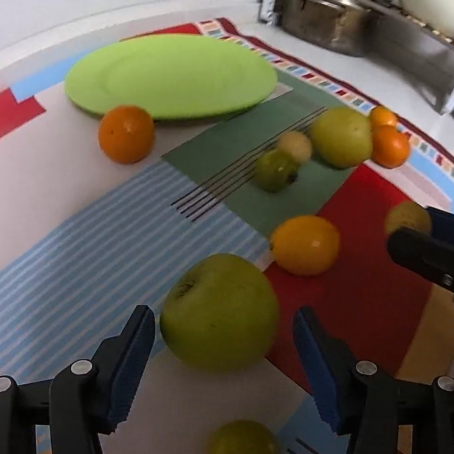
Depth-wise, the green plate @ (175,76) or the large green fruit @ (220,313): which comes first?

large green fruit

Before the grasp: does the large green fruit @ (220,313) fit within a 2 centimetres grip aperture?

no

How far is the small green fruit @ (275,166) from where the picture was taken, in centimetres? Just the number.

18.0

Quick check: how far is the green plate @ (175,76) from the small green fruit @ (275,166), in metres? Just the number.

0.178

